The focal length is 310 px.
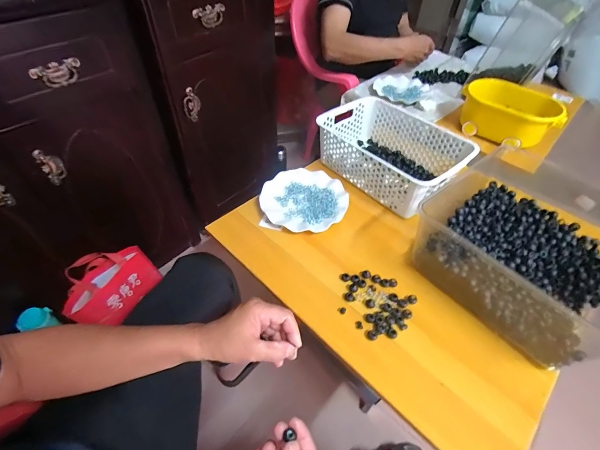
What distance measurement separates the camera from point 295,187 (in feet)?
2.297

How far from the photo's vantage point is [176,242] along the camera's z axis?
112.0 cm

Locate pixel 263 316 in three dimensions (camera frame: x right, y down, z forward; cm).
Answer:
(-4.6, 11.7, 39.8)

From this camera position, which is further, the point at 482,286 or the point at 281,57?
the point at 281,57

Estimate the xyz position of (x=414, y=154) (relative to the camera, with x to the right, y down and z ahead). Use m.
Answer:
(0.281, -0.173, 0.768)

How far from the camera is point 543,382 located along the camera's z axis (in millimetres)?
440

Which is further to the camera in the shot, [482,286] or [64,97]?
[64,97]

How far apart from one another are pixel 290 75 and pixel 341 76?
1.209ft

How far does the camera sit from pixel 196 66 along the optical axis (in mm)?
771

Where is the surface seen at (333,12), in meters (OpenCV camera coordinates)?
(0.113, -0.726, 1.063)

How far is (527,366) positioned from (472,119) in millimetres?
662

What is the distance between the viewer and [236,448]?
0.713 meters

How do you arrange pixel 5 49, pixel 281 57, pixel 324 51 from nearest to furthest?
pixel 5 49 < pixel 324 51 < pixel 281 57

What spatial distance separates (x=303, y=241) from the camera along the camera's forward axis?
605 mm

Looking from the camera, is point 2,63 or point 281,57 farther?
point 281,57

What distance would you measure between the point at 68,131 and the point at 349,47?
0.881 m

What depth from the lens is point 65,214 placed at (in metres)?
0.876

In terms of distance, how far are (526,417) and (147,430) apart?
0.507m

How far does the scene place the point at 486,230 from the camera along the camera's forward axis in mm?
583

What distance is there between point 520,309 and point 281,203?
0.459 meters

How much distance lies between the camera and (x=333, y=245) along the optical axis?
0.593 metres

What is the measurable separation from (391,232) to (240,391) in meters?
0.605

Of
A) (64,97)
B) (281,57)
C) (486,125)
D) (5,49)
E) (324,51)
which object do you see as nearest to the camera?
(5,49)
